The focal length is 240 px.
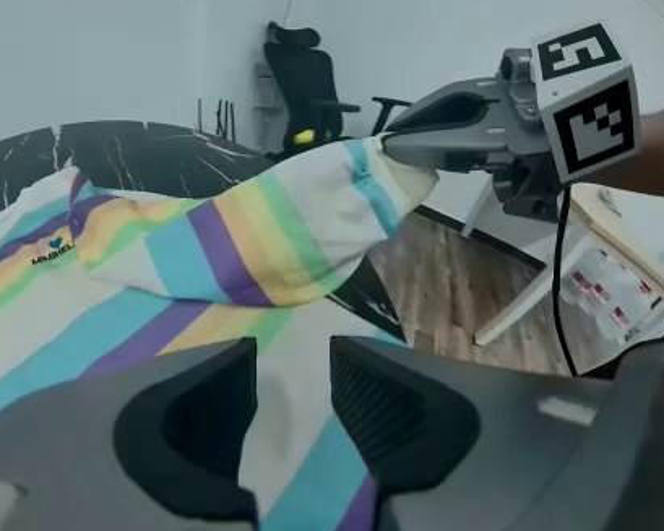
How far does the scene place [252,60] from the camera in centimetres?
100.4

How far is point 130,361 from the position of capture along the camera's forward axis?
12.3 centimetres

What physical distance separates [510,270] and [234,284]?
2119mm

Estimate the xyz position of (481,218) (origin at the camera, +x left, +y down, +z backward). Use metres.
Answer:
(-1.140, -0.317, -1.747)

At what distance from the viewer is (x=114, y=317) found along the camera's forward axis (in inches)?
5.25

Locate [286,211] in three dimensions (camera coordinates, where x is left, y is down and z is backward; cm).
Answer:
(3.2, -3.8, -16.8)

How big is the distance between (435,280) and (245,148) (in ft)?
4.35

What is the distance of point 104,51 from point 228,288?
99.1 cm

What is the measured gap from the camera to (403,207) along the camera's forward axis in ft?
0.68

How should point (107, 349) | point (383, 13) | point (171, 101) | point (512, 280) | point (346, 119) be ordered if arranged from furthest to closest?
point (512, 280) > point (346, 119) > point (383, 13) > point (171, 101) > point (107, 349)

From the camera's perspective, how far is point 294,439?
0.13m

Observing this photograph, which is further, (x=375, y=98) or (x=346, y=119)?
(x=346, y=119)

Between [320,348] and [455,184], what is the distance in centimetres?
183.0

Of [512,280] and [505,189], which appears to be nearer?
[505,189]

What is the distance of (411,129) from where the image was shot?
0.620 ft

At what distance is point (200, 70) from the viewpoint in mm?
804

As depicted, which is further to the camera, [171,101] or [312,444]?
[171,101]

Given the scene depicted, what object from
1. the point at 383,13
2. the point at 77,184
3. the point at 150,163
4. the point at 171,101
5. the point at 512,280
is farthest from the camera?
the point at 512,280

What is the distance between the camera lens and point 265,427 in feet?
0.43

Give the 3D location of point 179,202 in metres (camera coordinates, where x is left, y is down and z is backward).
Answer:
(0.145, -0.057, -0.200)

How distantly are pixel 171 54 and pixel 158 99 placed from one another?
20.7 centimetres

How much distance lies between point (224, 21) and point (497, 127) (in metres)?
1.31

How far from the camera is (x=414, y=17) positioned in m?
0.96
